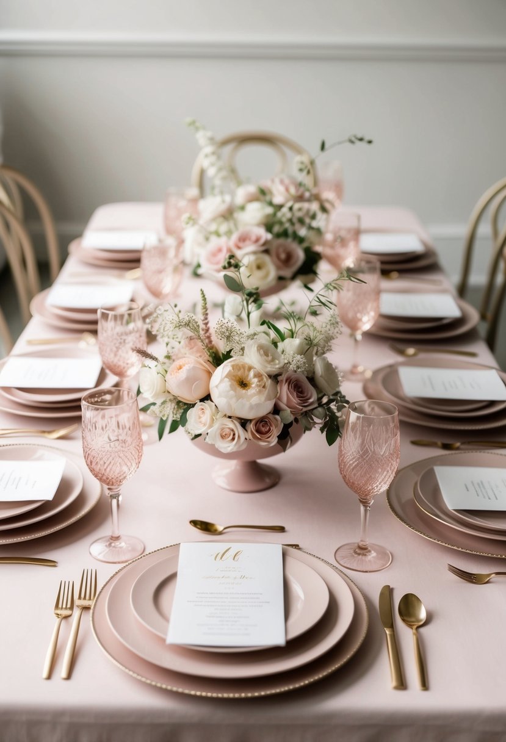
Q: From where this photo was taken, how far away is the stacked plate at 227,667 (m)? Format: JSON
A: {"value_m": 1.38}
Q: Find the real distance, not the image one, between the gold fork at 81,605 and the stacked plate at 227,667. Report lengths in m. Format: JSON
A: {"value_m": 0.22}
Q: What depth would a depth sensor at the camera report for the pink wine glass at 112,461 (m)? Format: JSON
A: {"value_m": 1.58}
Q: What distance is the white place card at 227,595 from the camera at (m)? Format: JSON
A: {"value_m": 1.49}
Q: Camera-to-gold fork at 81,605 range (m)? Format: JSON
A: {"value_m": 1.51}
Q: Distance between the pink wine glass at 112,461 and the white place card at 227,595 please
Report lengths in m. Format: JSON
A: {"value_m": 0.23}
